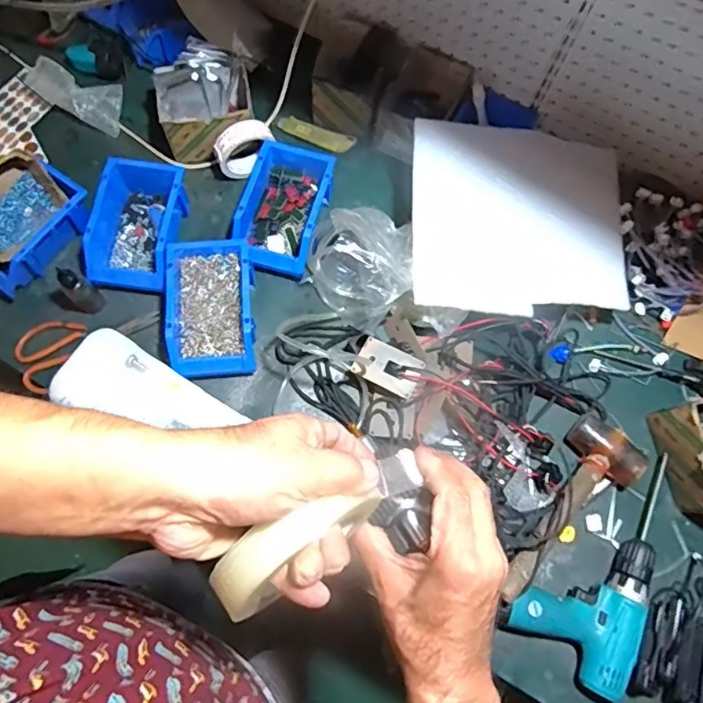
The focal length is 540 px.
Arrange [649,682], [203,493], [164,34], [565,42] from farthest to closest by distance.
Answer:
[164,34], [565,42], [649,682], [203,493]

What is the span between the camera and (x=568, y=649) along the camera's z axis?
2.364 feet

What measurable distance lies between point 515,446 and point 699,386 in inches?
11.81

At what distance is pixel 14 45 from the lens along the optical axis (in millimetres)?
939

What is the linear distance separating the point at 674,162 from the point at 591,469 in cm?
46.4

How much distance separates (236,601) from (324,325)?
53.8cm

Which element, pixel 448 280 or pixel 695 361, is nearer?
pixel 448 280

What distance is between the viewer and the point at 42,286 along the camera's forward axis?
830 mm

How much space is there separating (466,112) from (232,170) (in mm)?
388

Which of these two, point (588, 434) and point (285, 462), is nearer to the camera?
point (285, 462)

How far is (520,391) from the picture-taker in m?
0.763

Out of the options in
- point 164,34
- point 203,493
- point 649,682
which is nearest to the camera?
point 203,493

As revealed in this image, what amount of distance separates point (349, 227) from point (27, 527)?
54.8 cm

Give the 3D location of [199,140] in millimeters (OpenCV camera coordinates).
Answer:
(-244, -338, 853)

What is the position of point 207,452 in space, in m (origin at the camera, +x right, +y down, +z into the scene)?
(-0.072, 0.050, 0.271)

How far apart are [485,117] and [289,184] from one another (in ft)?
1.081

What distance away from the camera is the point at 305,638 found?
107.2 cm

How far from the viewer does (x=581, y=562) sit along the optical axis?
73.1cm

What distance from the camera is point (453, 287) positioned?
2.391ft

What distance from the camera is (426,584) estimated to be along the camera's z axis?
350mm

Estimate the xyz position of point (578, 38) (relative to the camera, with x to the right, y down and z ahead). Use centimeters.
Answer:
(30.6, -42.3, 73.1)

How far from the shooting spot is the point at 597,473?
72.6 cm

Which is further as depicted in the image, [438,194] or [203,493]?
[438,194]
